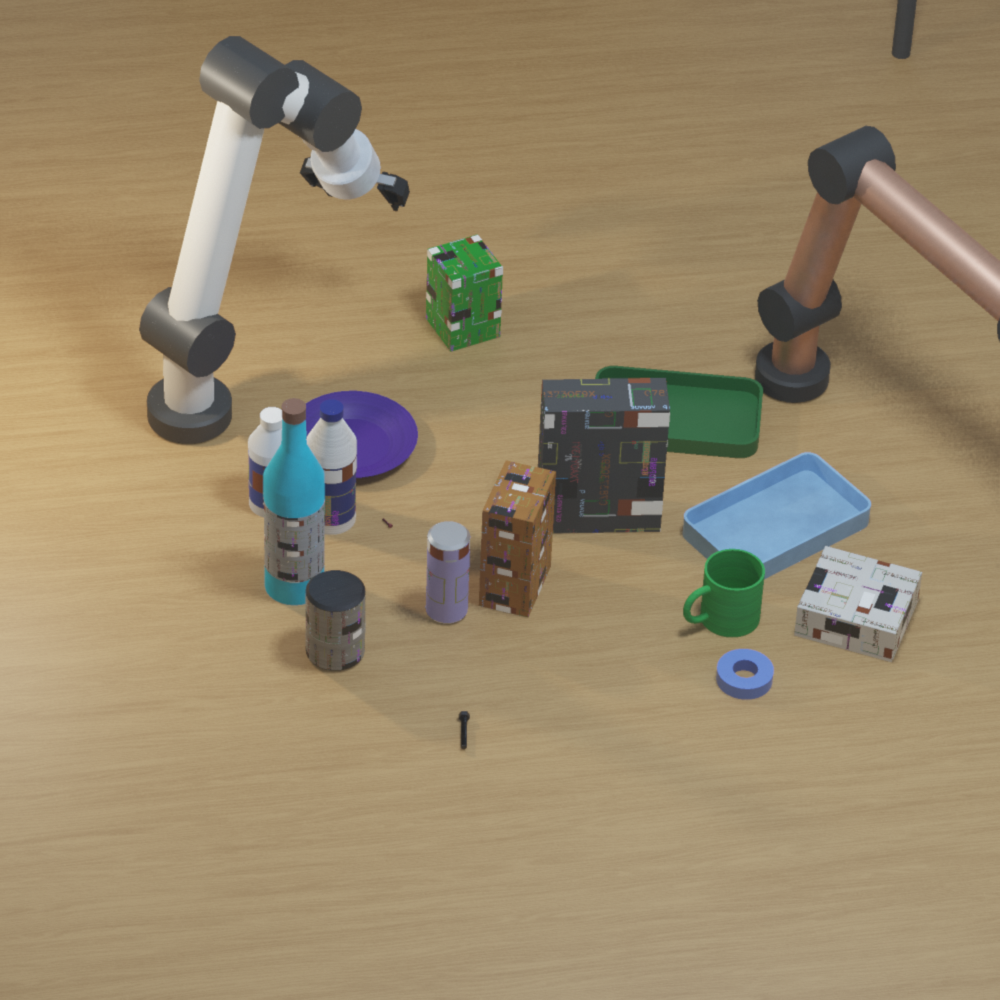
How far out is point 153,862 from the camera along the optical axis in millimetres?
4834

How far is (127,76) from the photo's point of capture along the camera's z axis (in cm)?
597.2

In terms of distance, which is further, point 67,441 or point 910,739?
point 67,441

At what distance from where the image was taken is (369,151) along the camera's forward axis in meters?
5.33

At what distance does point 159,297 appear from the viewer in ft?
17.41

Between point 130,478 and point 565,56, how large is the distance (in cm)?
111.1

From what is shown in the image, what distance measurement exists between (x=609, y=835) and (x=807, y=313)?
861mm

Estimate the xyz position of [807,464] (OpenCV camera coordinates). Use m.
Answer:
(0.404, -0.047, 5.370)

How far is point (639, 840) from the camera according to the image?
4884 mm

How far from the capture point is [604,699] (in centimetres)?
505.7

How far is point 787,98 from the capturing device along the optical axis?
5.98 m

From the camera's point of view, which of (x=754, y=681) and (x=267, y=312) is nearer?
(x=754, y=681)

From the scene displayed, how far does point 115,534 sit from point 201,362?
0.25 meters

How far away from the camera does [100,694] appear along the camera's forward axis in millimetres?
5037

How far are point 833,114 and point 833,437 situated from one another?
2.335 feet

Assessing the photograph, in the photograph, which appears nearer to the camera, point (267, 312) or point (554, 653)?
point (554, 653)

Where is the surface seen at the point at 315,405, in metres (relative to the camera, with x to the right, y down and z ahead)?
(-0.245, -0.125, 5.420)
